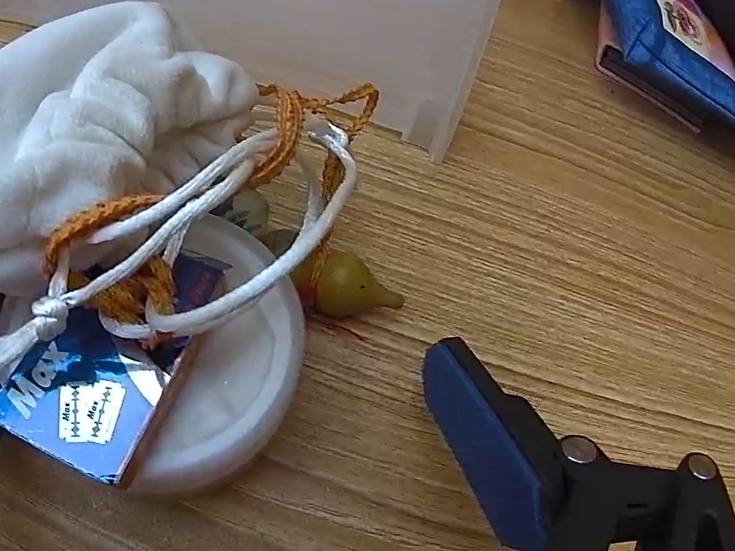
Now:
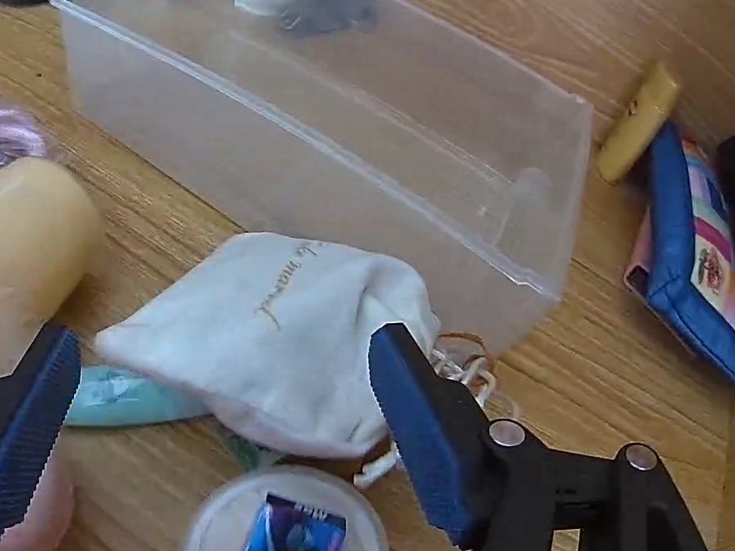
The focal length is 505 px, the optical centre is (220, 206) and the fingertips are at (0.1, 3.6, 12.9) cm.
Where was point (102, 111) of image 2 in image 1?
[18, 7]
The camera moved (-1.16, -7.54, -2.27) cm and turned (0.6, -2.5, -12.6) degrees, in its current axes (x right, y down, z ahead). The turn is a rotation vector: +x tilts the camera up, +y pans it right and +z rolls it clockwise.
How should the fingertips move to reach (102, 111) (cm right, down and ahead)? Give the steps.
Match in image 1: (18, 7)
Lens distortion: too large to triangulate
Depth ≈ 26.3 cm
Right of the camera ≈ -6.4 cm
Down from the camera ≈ -5.1 cm
Offset = (right, down, depth) - fingertips = (-6.4, -5.1, 26.3) - (0.1, 3.6, 12.9) = (-6.5, -8.7, 13.4) cm
Between the fingers? no
